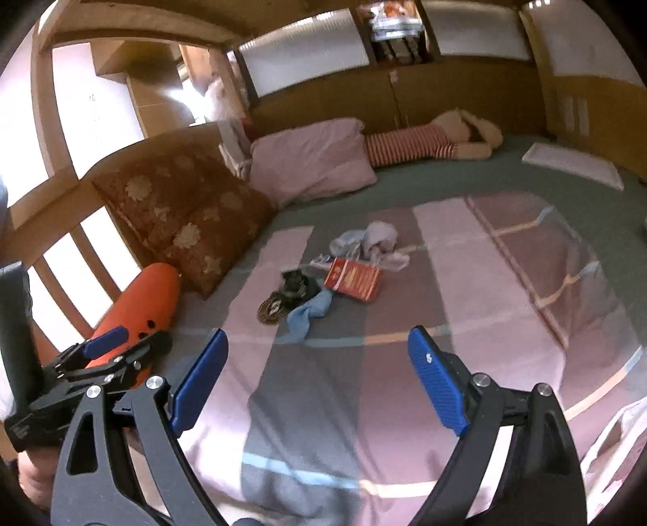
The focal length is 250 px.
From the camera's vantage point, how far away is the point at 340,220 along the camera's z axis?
681 millimetres

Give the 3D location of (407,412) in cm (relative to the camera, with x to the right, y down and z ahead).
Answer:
(9.8, 16.8, 23.1)

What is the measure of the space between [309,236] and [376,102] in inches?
39.17

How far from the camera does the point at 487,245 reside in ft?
1.323

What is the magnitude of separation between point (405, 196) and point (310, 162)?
0.399 metres

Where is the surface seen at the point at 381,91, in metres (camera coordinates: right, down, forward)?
(0.334, -0.930, 1.089)

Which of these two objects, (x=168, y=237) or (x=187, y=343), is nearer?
(x=187, y=343)

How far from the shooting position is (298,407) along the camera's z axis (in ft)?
0.905

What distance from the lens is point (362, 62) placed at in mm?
1061

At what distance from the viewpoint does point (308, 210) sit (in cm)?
81.0

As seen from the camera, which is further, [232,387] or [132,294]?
[132,294]

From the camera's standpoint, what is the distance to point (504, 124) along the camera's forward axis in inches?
39.39

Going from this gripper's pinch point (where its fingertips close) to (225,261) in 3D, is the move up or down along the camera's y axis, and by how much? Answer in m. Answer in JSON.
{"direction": "up", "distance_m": 0.040}

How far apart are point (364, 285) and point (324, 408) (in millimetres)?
199

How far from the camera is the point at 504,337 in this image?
25.2cm

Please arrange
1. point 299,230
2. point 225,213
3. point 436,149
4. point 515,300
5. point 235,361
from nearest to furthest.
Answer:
point 515,300 → point 235,361 → point 225,213 → point 299,230 → point 436,149

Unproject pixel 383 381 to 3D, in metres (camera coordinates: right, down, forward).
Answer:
(0.078, 0.145, 0.275)

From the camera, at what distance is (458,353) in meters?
0.268

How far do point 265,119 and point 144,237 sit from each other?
1081 millimetres

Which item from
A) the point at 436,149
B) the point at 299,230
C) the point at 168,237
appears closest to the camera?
the point at 168,237

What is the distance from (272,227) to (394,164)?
595 millimetres

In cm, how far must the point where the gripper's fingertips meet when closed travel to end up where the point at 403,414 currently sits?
19.0

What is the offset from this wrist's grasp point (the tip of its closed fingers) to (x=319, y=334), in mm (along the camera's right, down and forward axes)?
(-3, 73, 243)

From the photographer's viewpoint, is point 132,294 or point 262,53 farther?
point 262,53

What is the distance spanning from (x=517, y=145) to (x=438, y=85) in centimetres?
53.2

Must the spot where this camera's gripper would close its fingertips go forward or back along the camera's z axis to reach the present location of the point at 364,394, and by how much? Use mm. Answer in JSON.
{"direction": "forward", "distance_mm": 138}

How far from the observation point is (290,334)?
389 mm
